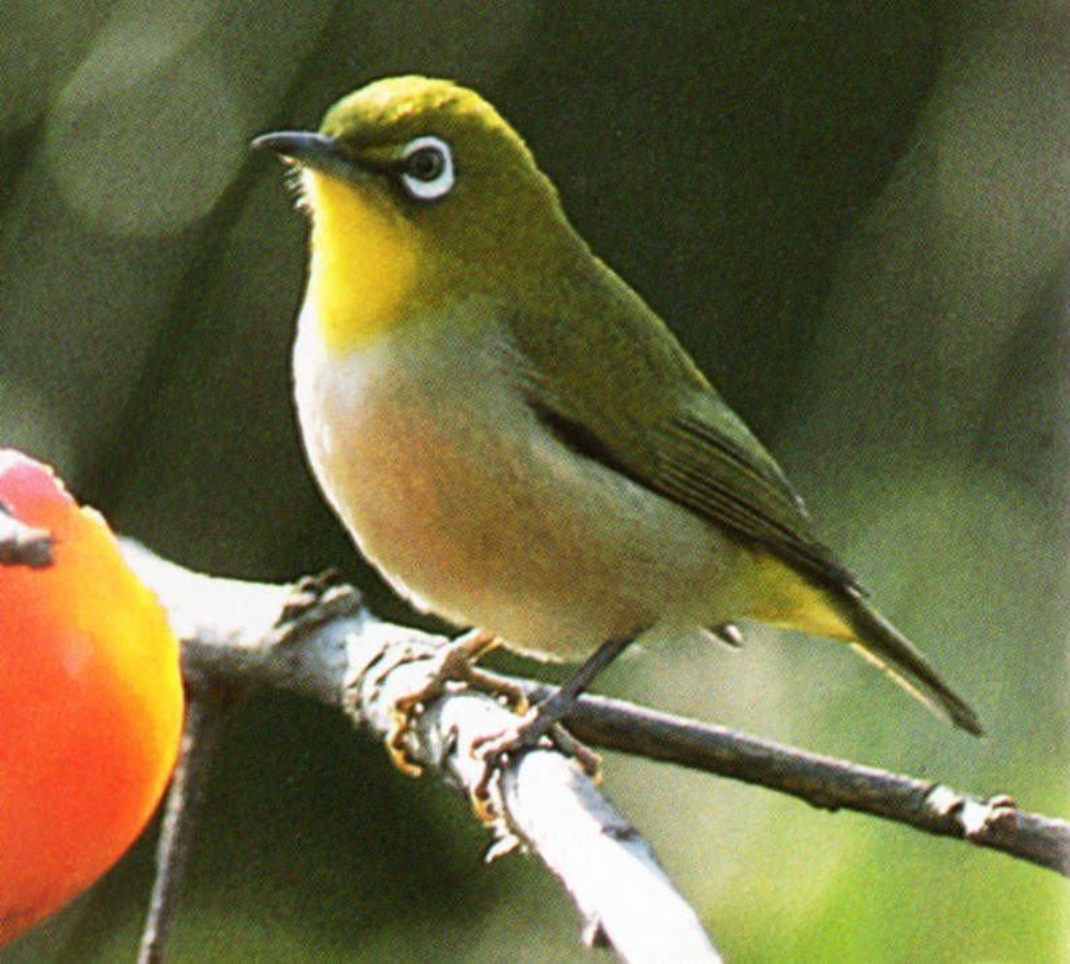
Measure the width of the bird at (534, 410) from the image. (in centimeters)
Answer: About 4.3 centimeters across.
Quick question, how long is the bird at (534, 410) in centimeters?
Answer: 10.5 centimeters.
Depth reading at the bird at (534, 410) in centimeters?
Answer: Around 31.9 centimeters.
